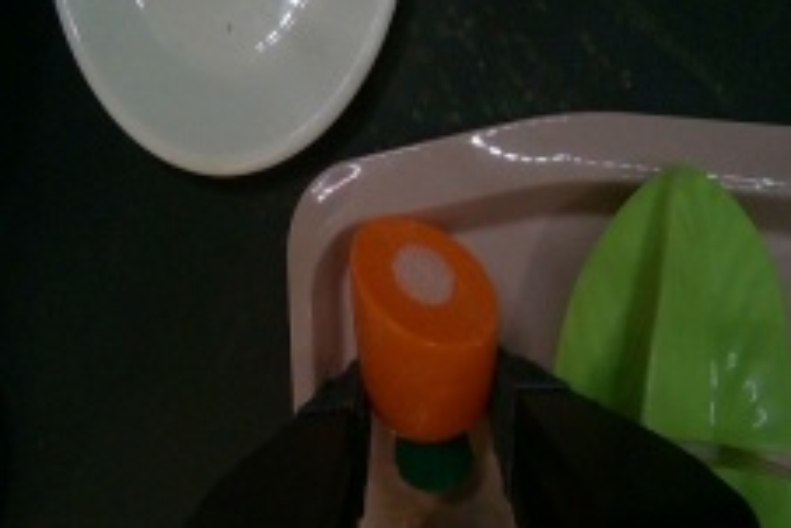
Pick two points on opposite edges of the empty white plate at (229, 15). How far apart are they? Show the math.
True size ≈ 8.8 cm
Opposite edges: (64, 24), (386, 24)
Apparent size = 386 - 64 = 322 px
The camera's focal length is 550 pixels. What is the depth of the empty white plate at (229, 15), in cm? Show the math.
Depth = focal length × true size / apparent size = 550 × 8.8 / 322 = 15.0 cm
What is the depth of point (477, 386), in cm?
12.4
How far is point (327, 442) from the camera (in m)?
0.100
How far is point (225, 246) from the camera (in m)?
0.158
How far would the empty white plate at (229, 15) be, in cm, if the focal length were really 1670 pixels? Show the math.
Depth = focal length × true size / apparent size = 1670 × 8.8 / 322 = 45.6 cm
